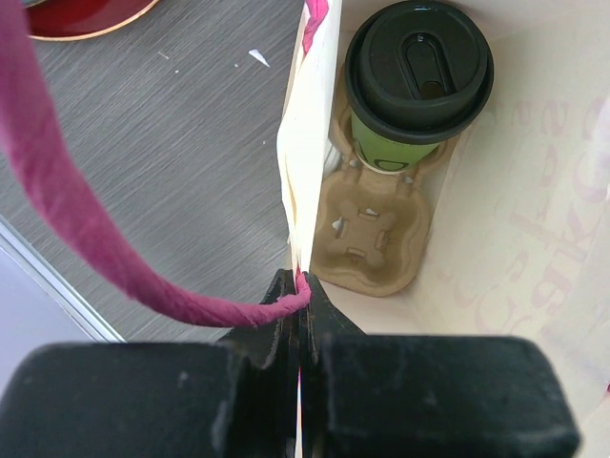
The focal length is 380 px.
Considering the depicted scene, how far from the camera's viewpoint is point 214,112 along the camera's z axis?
13.92 inches

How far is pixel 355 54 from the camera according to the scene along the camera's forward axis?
0.694ft

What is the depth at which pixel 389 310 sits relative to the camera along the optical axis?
0.321 meters

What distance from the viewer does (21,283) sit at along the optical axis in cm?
42.3

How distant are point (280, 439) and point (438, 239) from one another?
10.09 inches

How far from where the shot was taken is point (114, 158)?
369 millimetres

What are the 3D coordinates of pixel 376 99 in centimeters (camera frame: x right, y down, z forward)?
(3.8, -7.2, 20.4)

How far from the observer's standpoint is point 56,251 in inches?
15.77

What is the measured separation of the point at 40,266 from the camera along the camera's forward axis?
0.411m

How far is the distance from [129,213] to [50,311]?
17.0 centimetres

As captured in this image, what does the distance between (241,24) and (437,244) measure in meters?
0.256

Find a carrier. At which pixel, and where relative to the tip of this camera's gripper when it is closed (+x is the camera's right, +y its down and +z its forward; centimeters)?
[367, 239], offset (6.0, -1.1, 19.6)

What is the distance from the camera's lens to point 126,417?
0.030 m

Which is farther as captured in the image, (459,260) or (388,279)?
(388,279)

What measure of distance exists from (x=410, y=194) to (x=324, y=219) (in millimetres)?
80

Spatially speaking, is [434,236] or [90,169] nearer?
[434,236]

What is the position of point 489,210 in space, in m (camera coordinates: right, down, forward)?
(0.113, -0.013, 0.230)

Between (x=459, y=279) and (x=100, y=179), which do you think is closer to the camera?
(x=459, y=279)
